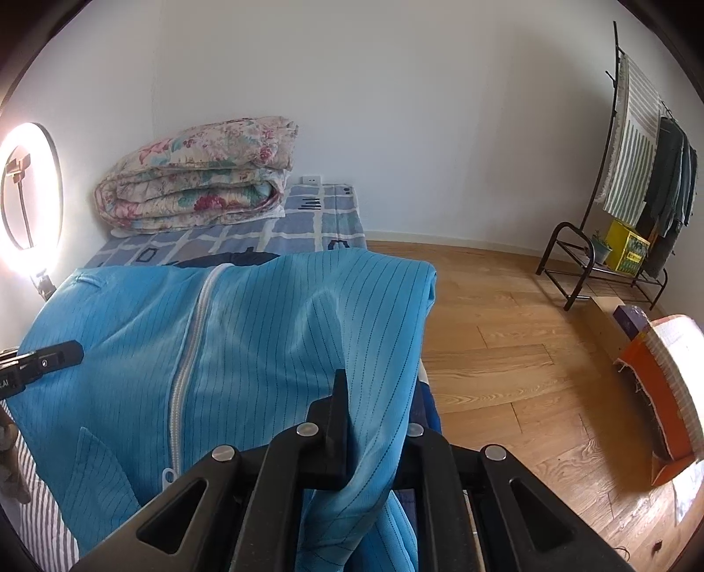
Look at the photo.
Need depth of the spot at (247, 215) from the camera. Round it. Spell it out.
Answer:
seventy-nine centimetres
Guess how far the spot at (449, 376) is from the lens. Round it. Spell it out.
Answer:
seventy-seven centimetres
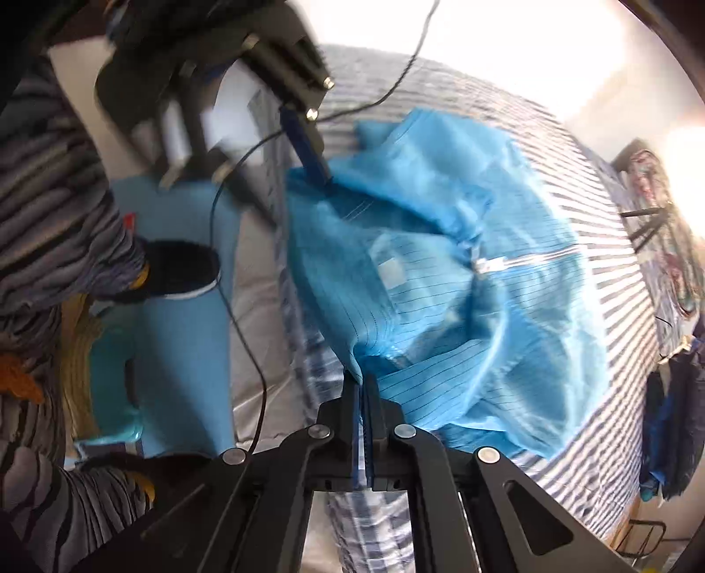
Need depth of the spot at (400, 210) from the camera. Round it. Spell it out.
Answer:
nineteen centimetres
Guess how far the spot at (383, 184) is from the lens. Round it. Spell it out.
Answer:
eighteen centimetres
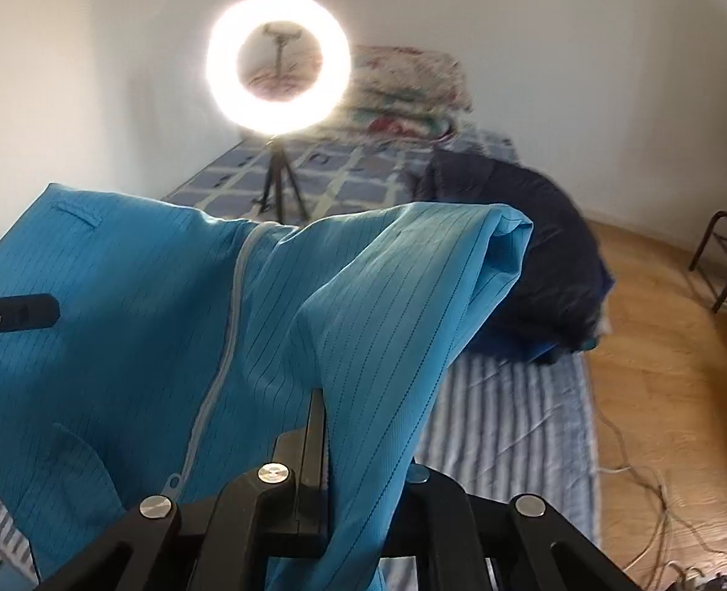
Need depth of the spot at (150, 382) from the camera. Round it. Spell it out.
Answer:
seventeen centimetres
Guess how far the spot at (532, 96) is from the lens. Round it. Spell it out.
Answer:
one hundred forty-three centimetres
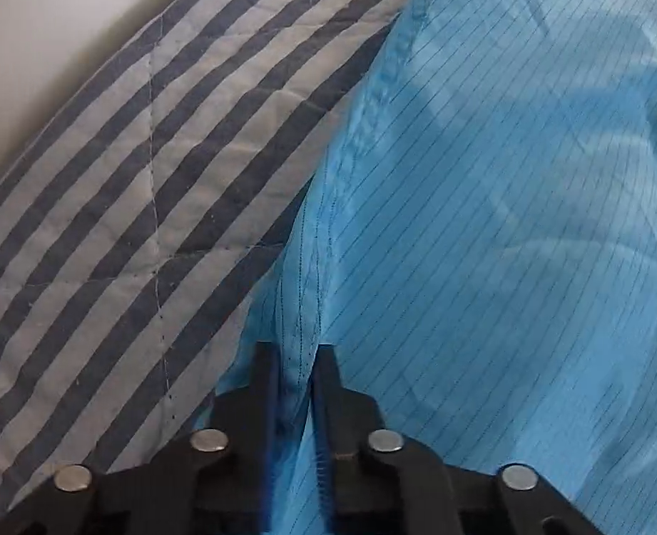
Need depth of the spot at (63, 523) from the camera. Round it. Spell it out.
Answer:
five centimetres
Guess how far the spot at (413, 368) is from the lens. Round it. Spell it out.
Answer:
thirteen centimetres
